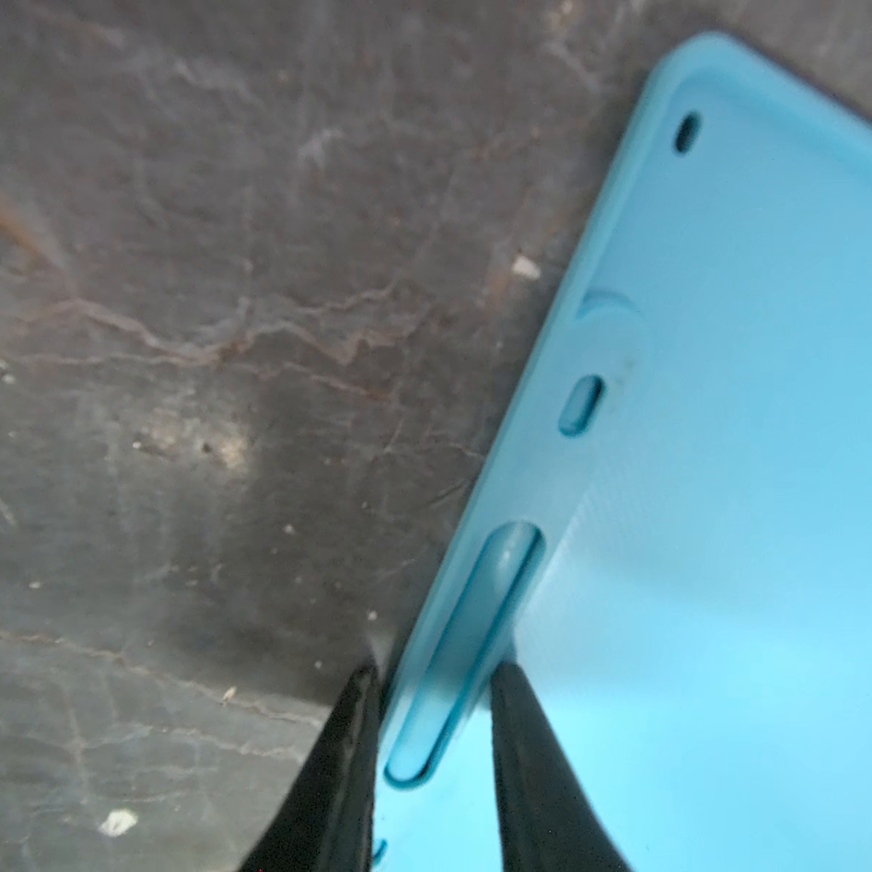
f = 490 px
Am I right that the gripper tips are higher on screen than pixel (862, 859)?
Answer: yes
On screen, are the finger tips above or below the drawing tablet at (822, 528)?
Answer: below
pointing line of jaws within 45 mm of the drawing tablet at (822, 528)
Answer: no
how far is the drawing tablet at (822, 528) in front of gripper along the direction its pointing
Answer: 0.006 m
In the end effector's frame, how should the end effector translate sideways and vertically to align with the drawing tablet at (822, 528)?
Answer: right: 0.069 m, then up: 0.035 m
